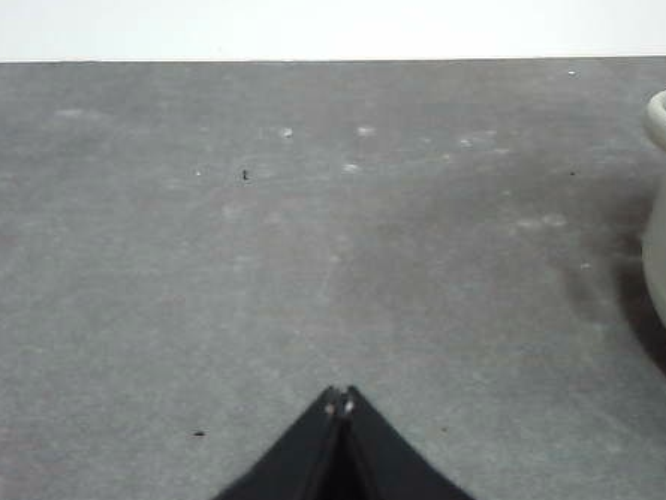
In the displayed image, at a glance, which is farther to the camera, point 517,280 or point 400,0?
point 400,0

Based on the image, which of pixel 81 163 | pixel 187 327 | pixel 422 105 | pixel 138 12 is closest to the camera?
pixel 187 327

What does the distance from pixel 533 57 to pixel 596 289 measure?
446 millimetres

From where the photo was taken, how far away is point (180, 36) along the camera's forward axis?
0.725 meters

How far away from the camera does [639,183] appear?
0.479 metres

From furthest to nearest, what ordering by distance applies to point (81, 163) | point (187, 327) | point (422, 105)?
point (422, 105)
point (81, 163)
point (187, 327)

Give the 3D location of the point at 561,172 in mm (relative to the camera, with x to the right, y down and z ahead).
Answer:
(166, -56, 494)

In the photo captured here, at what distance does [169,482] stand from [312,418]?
0.168 meters

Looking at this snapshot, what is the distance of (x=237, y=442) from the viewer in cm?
27.6

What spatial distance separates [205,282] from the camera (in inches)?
14.79

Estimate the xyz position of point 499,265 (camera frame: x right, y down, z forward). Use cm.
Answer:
(9.6, 0.9, 39.0)

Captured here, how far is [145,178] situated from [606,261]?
31.2 cm

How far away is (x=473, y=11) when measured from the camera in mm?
720

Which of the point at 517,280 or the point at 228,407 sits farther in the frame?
the point at 517,280

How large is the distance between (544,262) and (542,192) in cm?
9.2

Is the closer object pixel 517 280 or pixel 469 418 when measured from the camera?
pixel 469 418

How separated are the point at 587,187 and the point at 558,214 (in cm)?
5.0

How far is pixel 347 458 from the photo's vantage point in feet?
0.350

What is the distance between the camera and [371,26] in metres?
0.725

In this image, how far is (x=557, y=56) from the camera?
0.747 m

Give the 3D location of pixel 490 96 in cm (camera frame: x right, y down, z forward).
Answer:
(14.6, -14.3, 63.6)

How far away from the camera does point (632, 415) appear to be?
28.8 centimetres

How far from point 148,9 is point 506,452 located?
1.988ft
